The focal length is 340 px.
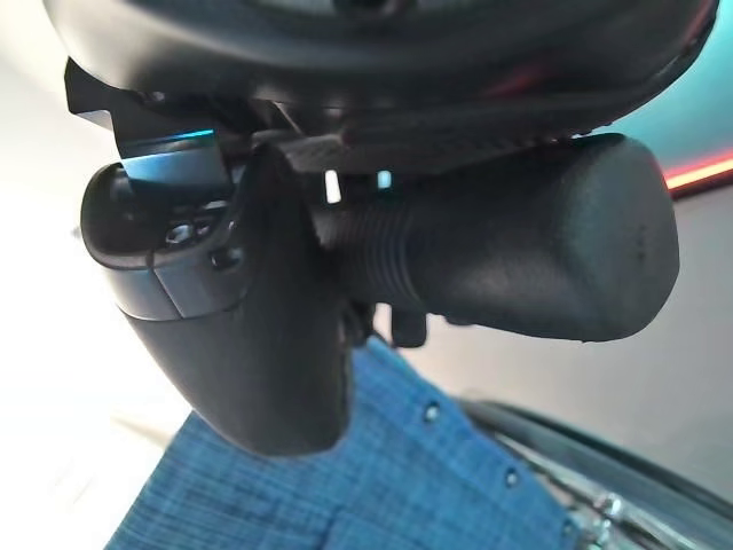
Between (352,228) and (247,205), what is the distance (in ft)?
0.11

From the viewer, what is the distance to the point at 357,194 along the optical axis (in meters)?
0.10

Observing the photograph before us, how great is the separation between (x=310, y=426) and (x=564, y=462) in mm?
259

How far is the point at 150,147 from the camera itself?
0.217 ft

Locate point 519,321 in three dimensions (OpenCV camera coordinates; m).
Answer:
(0.036, 0.009, 0.080)

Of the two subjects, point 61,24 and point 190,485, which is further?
point 190,485

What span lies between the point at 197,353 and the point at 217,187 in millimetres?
34

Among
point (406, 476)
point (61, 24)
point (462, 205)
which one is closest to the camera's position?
point (61, 24)

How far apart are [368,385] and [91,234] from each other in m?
0.14

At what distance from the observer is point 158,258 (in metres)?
0.06

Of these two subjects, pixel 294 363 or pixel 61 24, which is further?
pixel 294 363

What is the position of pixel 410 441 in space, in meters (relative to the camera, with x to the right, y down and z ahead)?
(0.025, 0.088, 0.192)

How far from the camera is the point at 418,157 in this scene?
76 mm

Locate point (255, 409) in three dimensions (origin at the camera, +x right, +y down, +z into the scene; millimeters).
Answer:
(-26, 30, 82)

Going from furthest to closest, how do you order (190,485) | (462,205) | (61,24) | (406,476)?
(406,476) → (190,485) → (462,205) → (61,24)

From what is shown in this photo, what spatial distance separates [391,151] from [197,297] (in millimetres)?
49

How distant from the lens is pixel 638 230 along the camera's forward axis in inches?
3.06

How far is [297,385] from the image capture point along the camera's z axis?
84 millimetres

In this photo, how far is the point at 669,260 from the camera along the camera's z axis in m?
0.09

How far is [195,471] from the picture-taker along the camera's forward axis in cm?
12.6

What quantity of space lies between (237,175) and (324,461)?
0.14 m

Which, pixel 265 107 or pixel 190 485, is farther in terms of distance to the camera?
pixel 190 485

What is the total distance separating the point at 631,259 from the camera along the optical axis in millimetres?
76
